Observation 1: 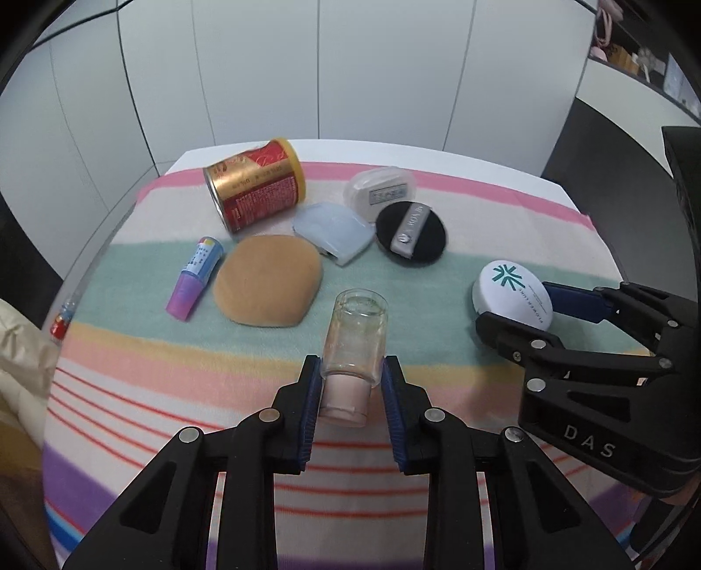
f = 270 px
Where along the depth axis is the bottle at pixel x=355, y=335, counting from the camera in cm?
11.4cm
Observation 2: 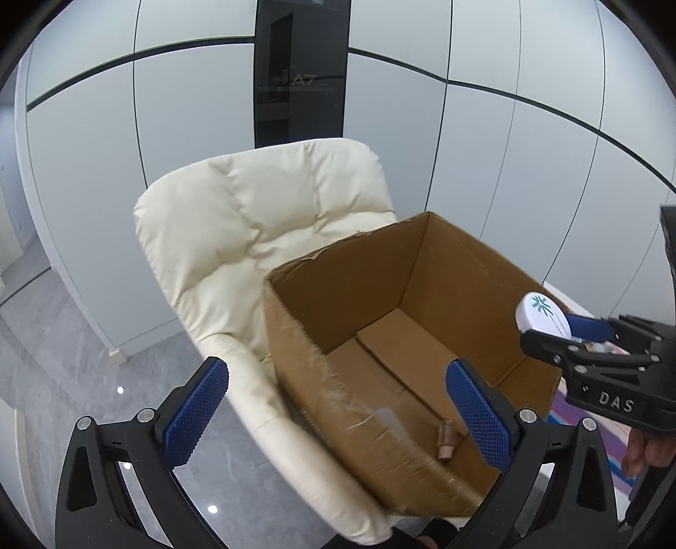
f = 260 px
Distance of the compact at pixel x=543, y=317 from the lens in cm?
14.7cm
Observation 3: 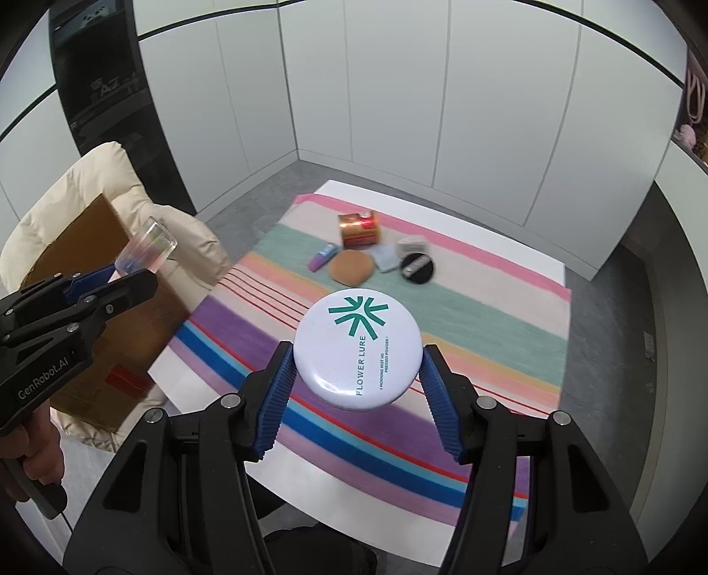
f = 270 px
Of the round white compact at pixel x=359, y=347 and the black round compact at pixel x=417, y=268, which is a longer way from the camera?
the black round compact
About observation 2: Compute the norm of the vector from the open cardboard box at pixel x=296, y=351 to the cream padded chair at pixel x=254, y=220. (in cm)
28.1cm
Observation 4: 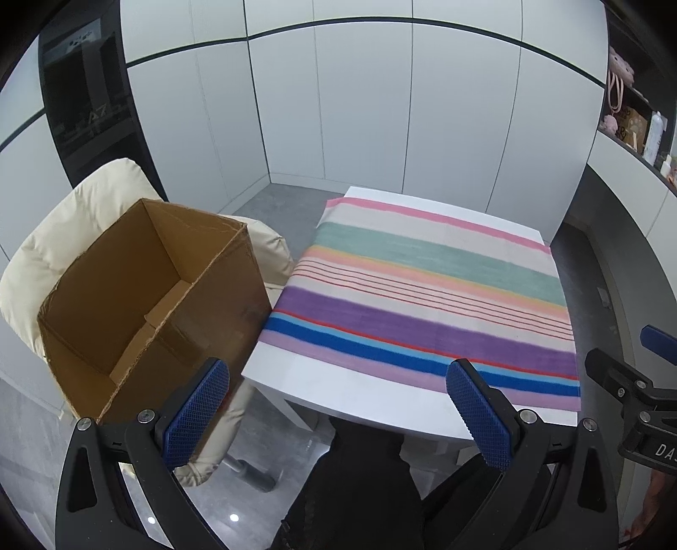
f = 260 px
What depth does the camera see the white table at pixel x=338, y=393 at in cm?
32.0cm
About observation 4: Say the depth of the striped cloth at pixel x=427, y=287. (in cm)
42.7cm
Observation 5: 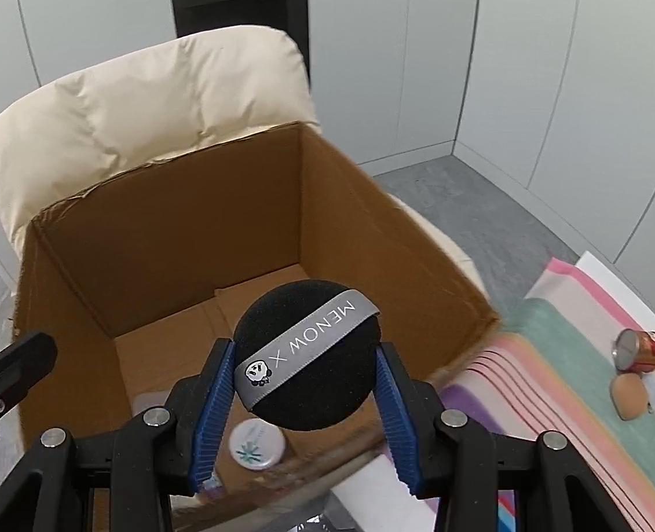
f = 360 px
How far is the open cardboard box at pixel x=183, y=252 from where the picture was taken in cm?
37.3cm
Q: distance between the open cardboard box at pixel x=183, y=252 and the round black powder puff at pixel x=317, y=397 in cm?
31.5cm
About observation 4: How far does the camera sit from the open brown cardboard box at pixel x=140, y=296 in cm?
40.7cm
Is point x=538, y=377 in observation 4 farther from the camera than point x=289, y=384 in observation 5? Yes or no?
yes
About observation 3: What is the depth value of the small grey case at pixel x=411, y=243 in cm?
41.4cm
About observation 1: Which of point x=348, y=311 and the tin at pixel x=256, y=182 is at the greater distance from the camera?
the tin at pixel x=256, y=182
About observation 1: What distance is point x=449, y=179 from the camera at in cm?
23.9cm
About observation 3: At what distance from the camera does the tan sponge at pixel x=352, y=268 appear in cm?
41.2cm
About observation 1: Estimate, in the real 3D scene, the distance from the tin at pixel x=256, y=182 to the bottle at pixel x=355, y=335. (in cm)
11.3cm
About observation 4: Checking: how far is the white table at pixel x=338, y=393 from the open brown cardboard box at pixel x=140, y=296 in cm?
41.9cm
